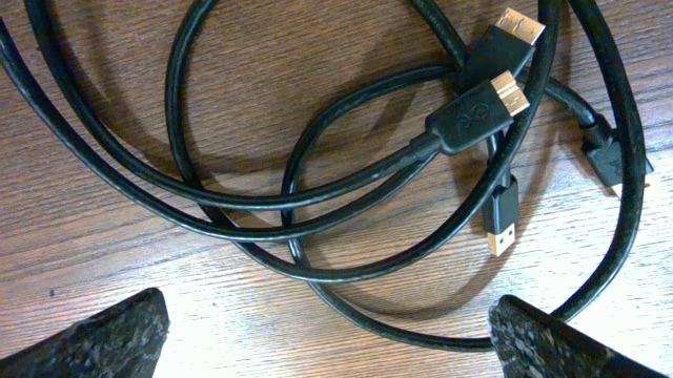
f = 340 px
Are my fingertips within 9 centimetres of the plug at column 470, row 119? True or false? true
